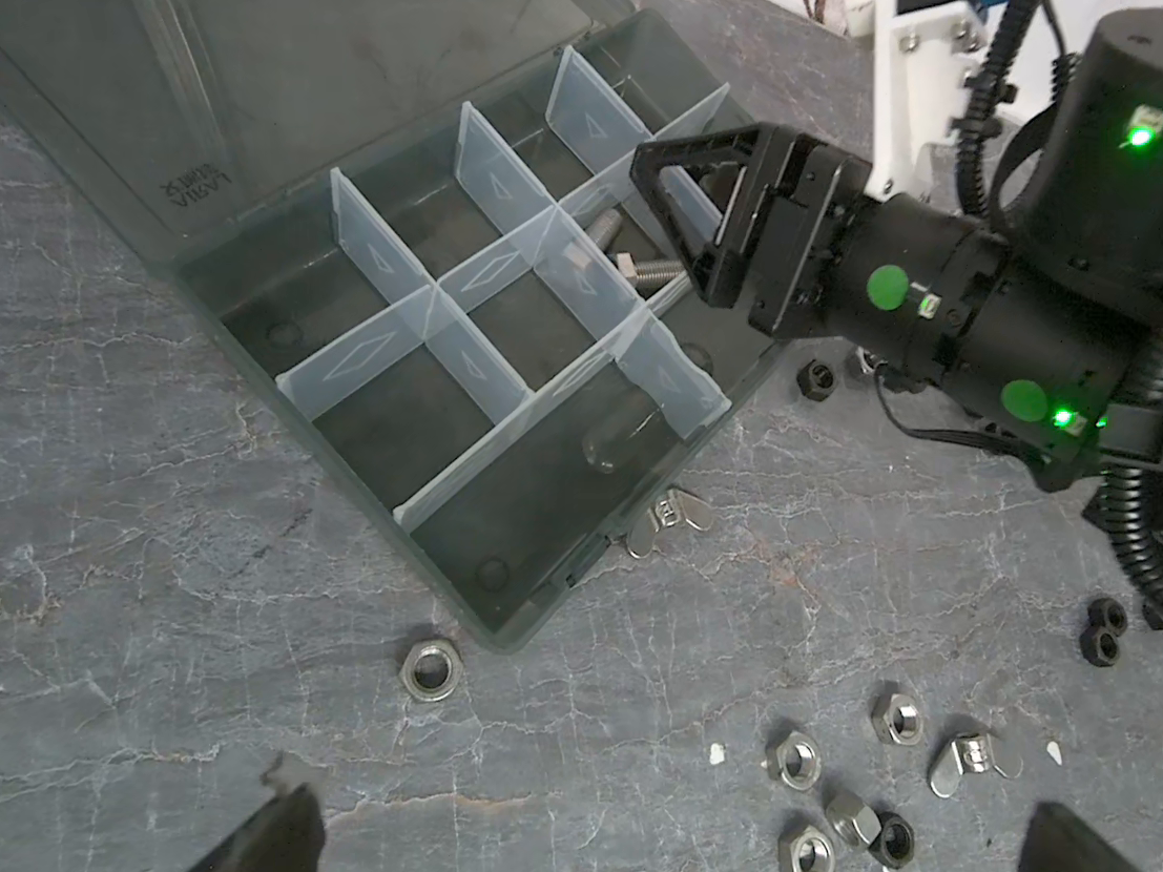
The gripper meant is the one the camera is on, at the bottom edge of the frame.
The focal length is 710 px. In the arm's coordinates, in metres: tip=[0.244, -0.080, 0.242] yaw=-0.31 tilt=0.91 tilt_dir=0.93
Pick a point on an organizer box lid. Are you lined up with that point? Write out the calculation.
Organizer box lid: at (247, 25)
Going straight down, the gripper lands at: (444, 762)
Error right in the image ≈ -0.136 m
Error up in the image ≈ 0.332 m
Image right, in the arm's axes = (cos(yaw), sin(yaw)) = (cos(-0.31), sin(-0.31)) = (0.952, -0.305)
Image up, in the arm's axes = (-sin(yaw), cos(yaw)) = (0.305, 0.952)
Move = error right × image right + error up × image up = -0.136 × (0.952, -0.305) + 0.332 × (0.305, 0.952) = (-0.028, 0.358) m
Target = tip + move = (0.244, -0.080) + (-0.028, 0.358) = (0.216, 0.278) m
Length of the move = √((-0.028)² + 0.358²) = 0.359 m
Lined up (within 0.02 m)? 0.359 ≥ 0.02, so no
